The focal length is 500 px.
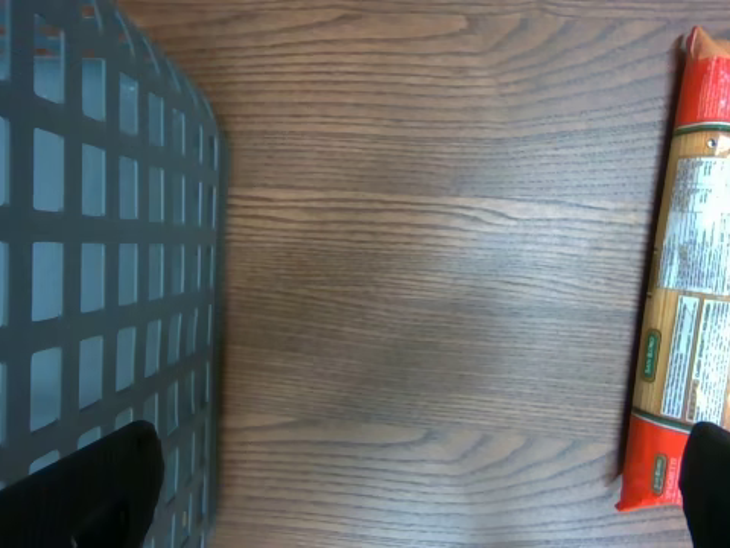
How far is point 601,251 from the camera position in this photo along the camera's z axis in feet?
1.052

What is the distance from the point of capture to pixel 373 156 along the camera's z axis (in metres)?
0.347

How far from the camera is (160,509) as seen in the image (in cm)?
28.2

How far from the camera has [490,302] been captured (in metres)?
0.336

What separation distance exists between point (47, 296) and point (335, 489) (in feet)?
0.810

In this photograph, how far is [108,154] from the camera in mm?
224

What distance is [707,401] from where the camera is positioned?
27.4 centimetres

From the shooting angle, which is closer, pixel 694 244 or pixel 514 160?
pixel 694 244

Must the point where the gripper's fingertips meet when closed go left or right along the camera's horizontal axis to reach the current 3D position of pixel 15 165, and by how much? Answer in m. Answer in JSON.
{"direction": "left", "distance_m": 0.123}

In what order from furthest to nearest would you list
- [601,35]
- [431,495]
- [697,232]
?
[431,495], [601,35], [697,232]

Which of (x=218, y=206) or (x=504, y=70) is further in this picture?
(x=218, y=206)

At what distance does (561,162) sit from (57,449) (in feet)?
1.029

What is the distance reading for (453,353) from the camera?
1.124 feet

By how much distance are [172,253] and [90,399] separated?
0.095 metres

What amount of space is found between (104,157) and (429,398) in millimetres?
244

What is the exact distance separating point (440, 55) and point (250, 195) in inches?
6.53

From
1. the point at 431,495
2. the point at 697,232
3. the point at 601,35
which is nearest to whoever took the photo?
the point at 697,232

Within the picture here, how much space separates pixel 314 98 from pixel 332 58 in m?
0.030

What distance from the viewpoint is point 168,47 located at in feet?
1.221

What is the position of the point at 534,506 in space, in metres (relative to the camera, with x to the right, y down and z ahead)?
(0.120, 0.164, 0.336)

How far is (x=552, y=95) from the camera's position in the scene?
322mm

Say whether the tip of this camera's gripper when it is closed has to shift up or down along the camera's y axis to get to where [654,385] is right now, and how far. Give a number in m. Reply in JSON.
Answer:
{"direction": "down", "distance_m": 0.036}

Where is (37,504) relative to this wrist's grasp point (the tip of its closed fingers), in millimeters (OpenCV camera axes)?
(-53, -3, -24)

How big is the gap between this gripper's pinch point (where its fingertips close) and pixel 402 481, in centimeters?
28.4

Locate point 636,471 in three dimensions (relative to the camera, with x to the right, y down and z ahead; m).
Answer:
(0.175, 0.127, 0.300)

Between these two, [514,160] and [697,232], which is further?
[514,160]

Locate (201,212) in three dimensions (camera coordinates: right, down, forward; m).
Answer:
(-0.103, -0.039, 0.326)
